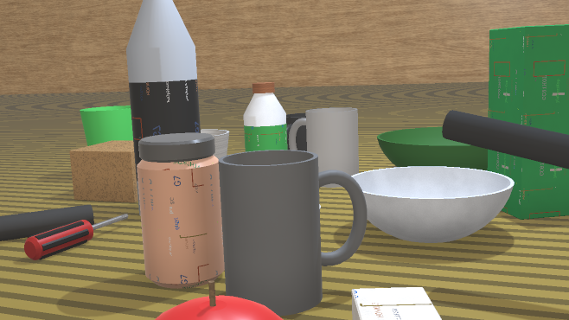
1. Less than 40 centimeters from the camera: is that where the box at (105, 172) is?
no
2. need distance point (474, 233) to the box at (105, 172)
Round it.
approximately 45 centimeters
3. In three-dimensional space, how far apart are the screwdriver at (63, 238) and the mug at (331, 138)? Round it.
approximately 37 centimeters
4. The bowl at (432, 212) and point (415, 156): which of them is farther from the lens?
point (415, 156)
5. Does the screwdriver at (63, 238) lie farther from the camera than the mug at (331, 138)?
no
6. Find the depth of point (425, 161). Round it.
approximately 78 centimeters
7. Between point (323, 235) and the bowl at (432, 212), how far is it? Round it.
approximately 12 centimeters
